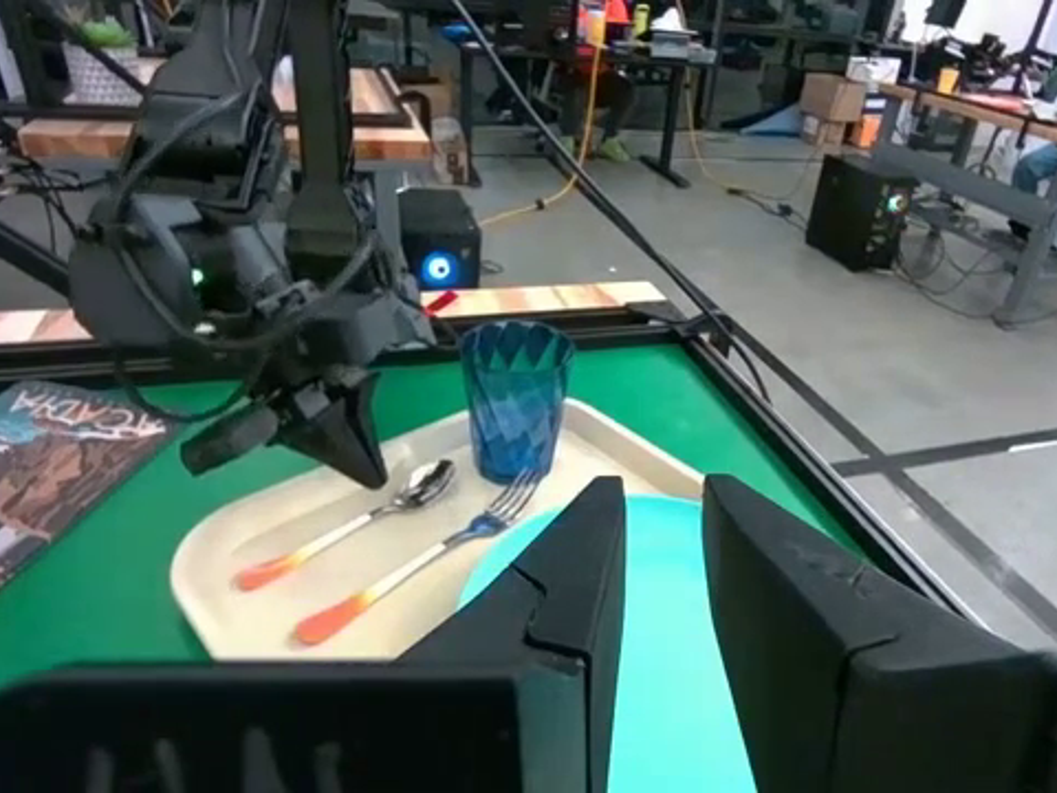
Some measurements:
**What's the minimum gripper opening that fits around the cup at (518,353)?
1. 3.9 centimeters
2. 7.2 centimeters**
2. 7.2 centimeters

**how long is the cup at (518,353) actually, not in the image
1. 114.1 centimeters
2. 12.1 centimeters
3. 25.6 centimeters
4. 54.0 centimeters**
2. 12.1 centimeters

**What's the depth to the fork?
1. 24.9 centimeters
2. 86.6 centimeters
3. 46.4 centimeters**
3. 46.4 centimeters

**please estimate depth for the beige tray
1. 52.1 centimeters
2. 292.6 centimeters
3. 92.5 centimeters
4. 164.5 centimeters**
1. 52.1 centimeters

